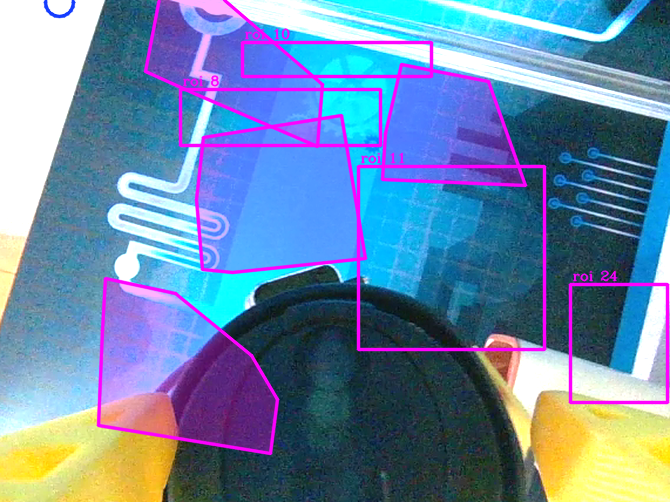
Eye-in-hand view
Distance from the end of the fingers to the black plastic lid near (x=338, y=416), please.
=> 6 mm
